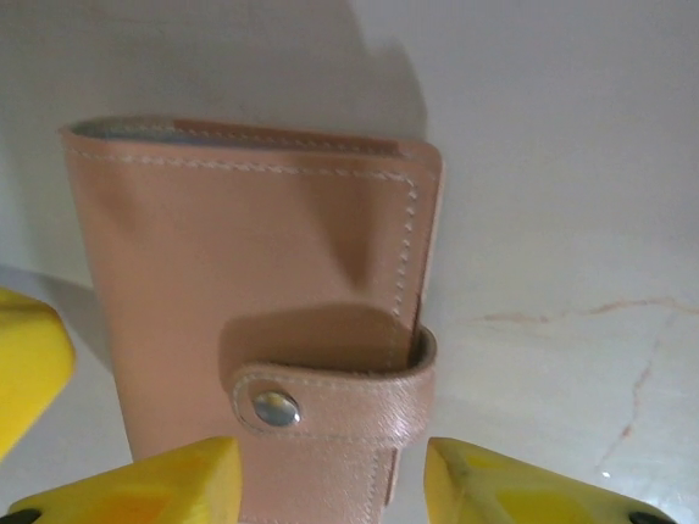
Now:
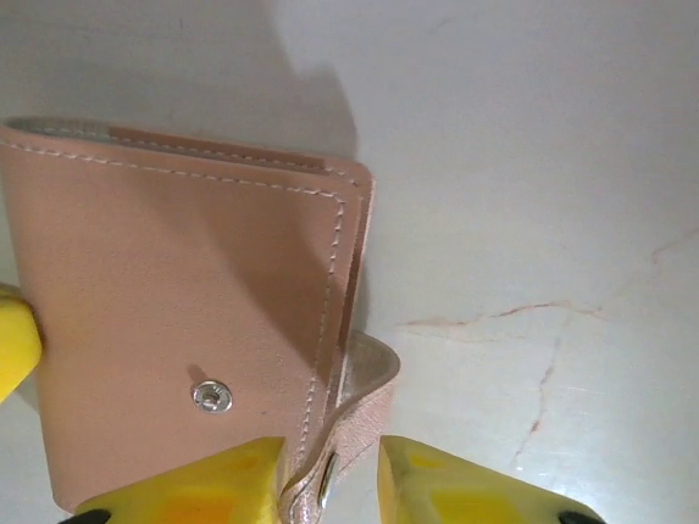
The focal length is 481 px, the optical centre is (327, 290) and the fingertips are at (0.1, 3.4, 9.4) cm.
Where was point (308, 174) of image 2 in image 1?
[377, 159]
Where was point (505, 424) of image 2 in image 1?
[592, 428]
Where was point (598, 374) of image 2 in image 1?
out of view
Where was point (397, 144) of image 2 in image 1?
[473, 123]
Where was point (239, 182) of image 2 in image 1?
[305, 171]
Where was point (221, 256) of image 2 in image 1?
[288, 251]
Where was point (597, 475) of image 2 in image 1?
[698, 487]
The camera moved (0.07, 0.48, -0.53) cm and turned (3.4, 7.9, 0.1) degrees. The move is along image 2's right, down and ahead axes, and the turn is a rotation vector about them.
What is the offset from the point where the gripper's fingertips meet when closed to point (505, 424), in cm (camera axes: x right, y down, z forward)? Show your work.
Match in image 1: (592, 428)
Lens distortion: small
Without the rotation = (592, 428) rotated by (-3.4, -7.9, -0.1) degrees = (515, 449)
Disparity in y = 449 - 424 = 25 px
Pixels from centre = 449 - 290 = 159 px
Depth = (focal length · move down - pixels from centre · move ahead) / disparity = (481 · 0.48 - 159 · (-0.53)) / 25 = (230.88 - (-84.27)) / 25 = 315.15 / 25 = 12.6 cm
Right of the camera = (x - centre x) · depth / focal length = (505 - 327) · 12.6 / 481 = 4.7 cm
Down from the camera = (y - centre y) · depth / focal length = (424 - 290) · 12.6 / 481 = 3.5 cm
From the fingertips = (right, down, depth) - fingertips = (4.7, 3.5, 12.6) - (0.1, 3.4, 9.4) = (4.6, 0.1, 3.2) cm
Is that point where the fingertips would close? no
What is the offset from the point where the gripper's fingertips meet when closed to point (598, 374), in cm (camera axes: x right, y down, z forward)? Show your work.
Match in image 1: out of view, so can't triangulate
Depth by eye ≈ 11.4 cm
Right of the camera = (x - centre x) · depth / focal length = (598 - 327) · 11.4 / 481 = 6.4 cm
Down from the camera = (y - centre y) · depth / focal length = (374 - 290) · 11.4 / 481 = 2.0 cm
From the fingertips = (right, down, depth) - fingertips = (6.4, 2.0, 11.4) - (0.1, 3.4, 9.4) = (6.3, -1.4, 2.0) cm
Is that point where the fingertips would close? no
